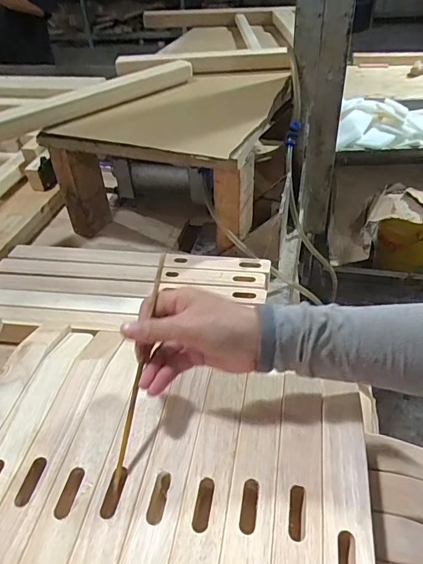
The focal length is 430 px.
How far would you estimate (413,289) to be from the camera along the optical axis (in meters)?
1.729

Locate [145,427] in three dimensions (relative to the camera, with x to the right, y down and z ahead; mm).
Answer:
(-57, 125, 368)

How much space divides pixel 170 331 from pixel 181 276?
32.5cm

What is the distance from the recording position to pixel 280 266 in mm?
745

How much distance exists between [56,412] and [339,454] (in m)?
0.245

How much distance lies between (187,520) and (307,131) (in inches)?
27.32

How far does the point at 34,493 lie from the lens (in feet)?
1.083

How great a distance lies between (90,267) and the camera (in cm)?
68.7

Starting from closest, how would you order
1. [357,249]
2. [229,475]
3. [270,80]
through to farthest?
[229,475] < [270,80] < [357,249]

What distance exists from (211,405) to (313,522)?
121mm

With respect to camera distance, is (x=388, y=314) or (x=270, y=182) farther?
(x=270, y=182)

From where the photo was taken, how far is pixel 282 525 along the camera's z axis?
304 mm

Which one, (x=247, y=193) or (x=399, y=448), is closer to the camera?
(x=399, y=448)

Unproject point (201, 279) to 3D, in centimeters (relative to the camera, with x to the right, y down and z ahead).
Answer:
(-1.4, -0.3, 64.4)

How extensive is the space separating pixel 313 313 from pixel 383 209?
2.339 feet

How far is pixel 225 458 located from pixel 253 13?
1347 millimetres

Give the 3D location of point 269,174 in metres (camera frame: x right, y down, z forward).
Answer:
(0.119, -0.220, 0.879)

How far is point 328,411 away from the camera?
0.367 m

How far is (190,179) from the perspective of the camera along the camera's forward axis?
2.771 ft

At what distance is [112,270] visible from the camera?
0.680 meters

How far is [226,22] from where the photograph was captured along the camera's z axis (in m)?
1.322

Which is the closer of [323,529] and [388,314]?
[323,529]

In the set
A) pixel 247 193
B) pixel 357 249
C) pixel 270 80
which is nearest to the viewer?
pixel 247 193
